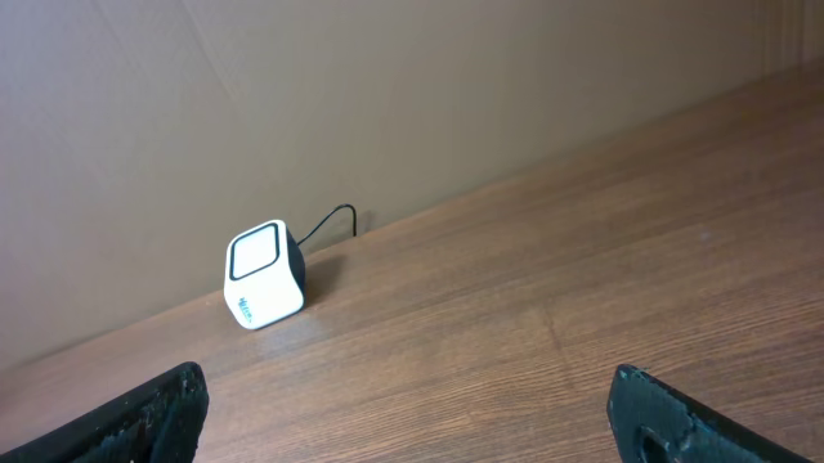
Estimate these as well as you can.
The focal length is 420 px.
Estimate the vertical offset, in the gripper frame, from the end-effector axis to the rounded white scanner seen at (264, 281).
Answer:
19.2 cm down
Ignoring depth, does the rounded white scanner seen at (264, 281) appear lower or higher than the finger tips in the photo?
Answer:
higher
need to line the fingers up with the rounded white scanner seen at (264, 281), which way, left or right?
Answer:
left
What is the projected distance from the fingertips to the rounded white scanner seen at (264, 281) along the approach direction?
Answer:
roughly 35.7 cm
